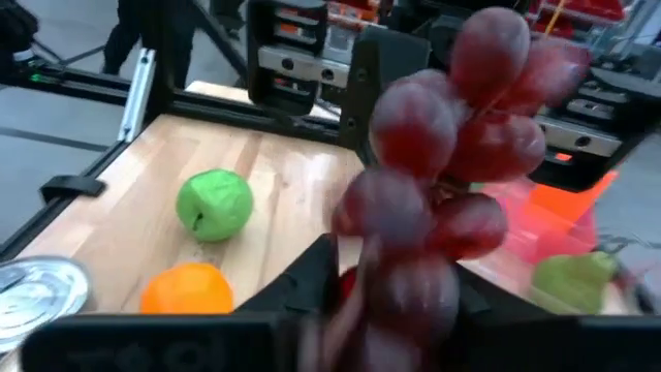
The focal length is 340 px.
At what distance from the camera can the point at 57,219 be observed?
0.353m

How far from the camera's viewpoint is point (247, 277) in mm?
347

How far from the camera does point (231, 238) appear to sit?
1.268ft

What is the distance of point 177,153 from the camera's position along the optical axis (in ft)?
1.643

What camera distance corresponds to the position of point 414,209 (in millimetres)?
76

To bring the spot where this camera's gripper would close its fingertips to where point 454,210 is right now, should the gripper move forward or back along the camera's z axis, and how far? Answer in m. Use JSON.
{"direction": "back", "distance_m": 0.023}

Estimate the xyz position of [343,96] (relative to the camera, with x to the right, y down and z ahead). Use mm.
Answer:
(5, -45, 165)

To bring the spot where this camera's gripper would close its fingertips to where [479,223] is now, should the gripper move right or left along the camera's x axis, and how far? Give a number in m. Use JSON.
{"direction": "right", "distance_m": 0.027}

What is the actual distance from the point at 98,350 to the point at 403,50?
0.425ft

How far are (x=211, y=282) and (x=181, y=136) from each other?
0.356 meters

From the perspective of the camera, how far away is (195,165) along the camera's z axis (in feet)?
1.593

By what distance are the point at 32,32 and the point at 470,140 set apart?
0.748 m

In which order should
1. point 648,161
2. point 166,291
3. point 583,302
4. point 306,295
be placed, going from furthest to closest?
1. point 648,161
2. point 583,302
3. point 166,291
4. point 306,295

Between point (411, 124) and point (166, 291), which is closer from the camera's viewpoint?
point (411, 124)

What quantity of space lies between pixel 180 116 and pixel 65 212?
0.279m

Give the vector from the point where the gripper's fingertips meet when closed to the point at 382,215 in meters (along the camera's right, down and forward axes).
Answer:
(0.001, -0.012, -0.035)

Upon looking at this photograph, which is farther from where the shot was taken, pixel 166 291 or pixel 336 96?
pixel 166 291

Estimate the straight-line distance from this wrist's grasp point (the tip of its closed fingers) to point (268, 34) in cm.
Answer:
11.0

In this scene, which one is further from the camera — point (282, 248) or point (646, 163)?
point (646, 163)

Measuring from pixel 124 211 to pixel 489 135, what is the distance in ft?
1.357

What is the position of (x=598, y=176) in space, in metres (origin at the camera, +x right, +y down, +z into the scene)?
(0.130, -0.005, 0.160)

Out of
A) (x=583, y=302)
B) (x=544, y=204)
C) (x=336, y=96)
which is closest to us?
(x=336, y=96)

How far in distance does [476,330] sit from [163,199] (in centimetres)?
43.0

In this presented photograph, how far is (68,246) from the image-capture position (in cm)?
32.9

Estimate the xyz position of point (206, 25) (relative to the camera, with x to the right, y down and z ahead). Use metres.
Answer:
(-0.200, -0.253, 0.515)

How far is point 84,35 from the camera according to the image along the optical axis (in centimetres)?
278.6

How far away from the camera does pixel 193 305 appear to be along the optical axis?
0.801 ft
